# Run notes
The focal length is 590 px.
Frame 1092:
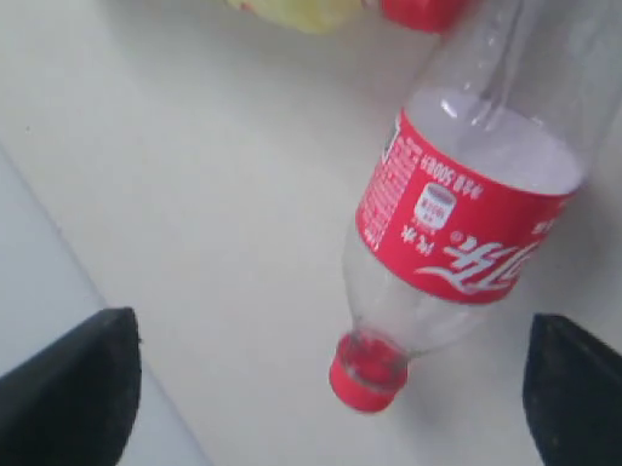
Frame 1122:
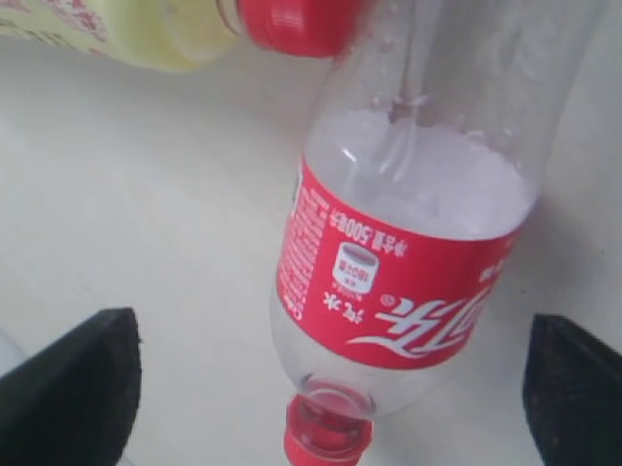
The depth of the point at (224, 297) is 26.0 centimeters.
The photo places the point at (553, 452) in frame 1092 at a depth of 10.8 centimeters.
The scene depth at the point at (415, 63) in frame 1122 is 12.7 centimeters.
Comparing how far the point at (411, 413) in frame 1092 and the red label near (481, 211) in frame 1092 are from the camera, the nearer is the red label near (481, 211) in frame 1092.
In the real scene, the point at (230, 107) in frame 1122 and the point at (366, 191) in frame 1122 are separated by 9.6 centimeters, point to point.
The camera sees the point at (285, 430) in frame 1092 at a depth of 35.2 centimeters.
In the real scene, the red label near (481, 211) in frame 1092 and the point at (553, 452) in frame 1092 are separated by 7.8 centimeters, point to point.
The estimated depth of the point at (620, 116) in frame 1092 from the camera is 19.9 centimeters.
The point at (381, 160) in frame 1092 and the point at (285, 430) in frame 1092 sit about 21.0 centimeters from each other.
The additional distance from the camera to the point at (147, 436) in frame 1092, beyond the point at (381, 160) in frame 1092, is 18.6 centimeters.
